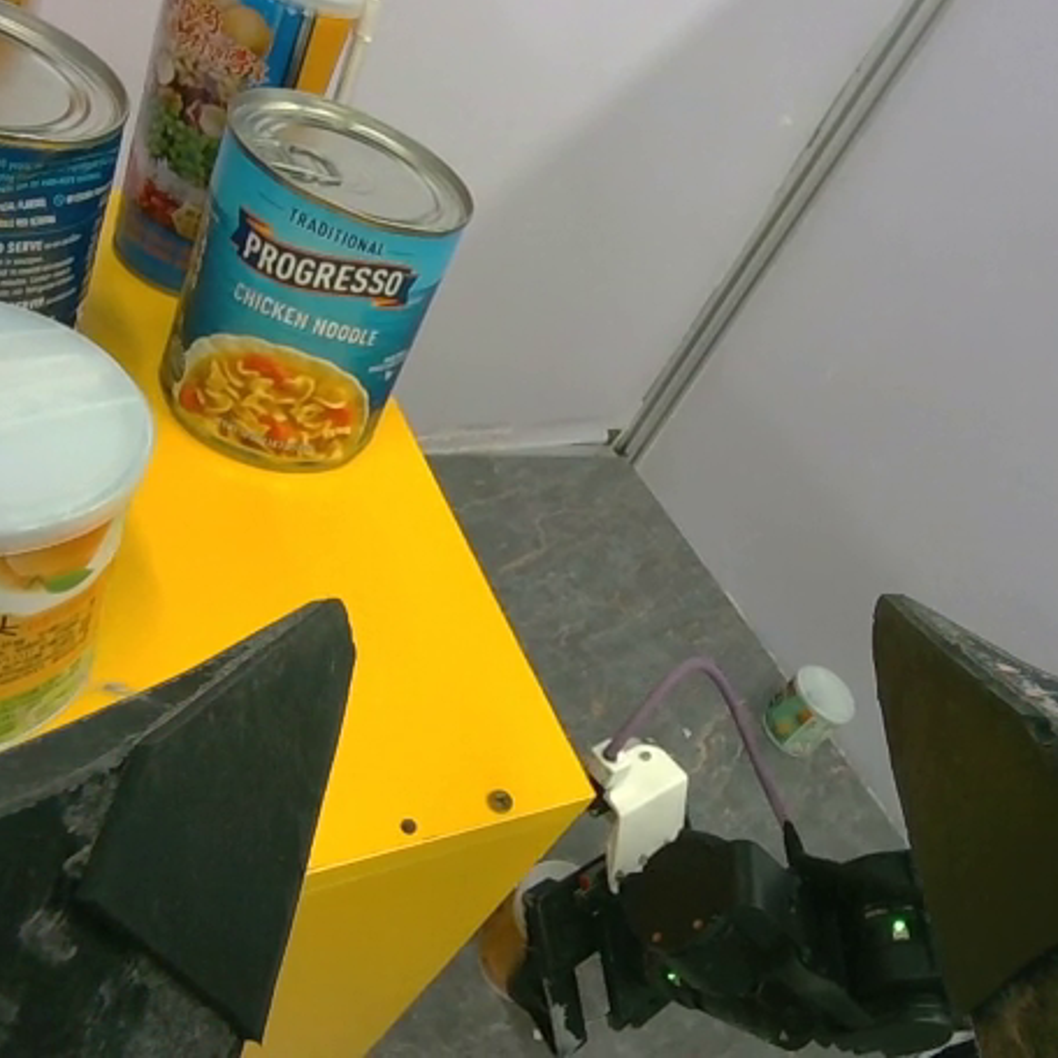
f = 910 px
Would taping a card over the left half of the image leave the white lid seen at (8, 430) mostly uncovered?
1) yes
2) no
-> 2) no
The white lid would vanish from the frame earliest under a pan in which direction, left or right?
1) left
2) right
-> 2) right
